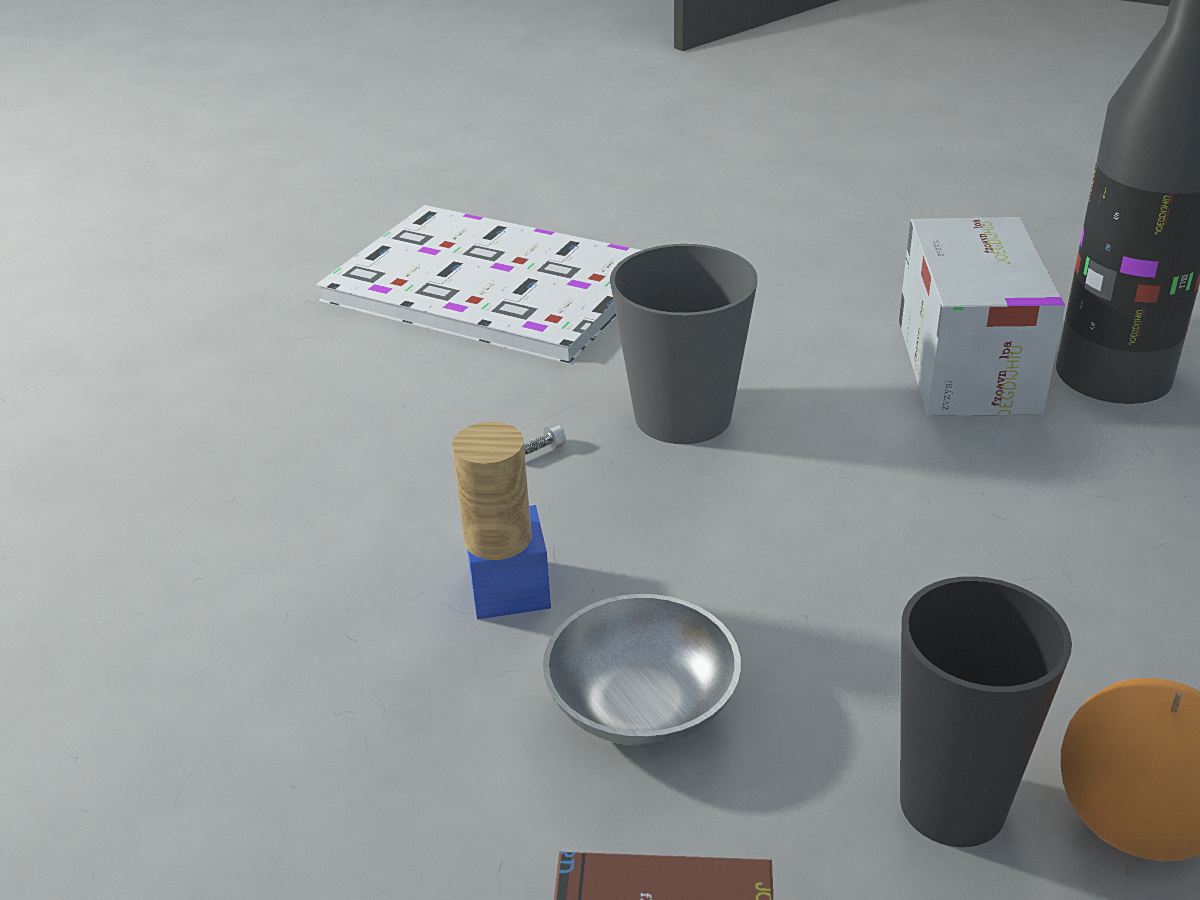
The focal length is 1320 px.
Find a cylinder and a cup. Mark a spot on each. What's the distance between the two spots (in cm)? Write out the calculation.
Cylinder: pixel (492, 490), depth ≈ 67.2 cm
Cup: pixel (968, 722), depth ≈ 53.4 cm
Difference in the image plane ≈ 22.3 cm
Depth difference = 67.2 - 53.4 = 13.8 cm
Straight-line distance = √(difference in the image plane² + depth difference²) = √(22.3² + 13.8²) = 26.2 cm
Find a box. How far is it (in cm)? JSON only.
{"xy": [979, 317], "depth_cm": 81.8}
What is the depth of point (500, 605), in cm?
71.9
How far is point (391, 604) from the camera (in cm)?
73.4
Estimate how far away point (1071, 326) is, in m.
0.87
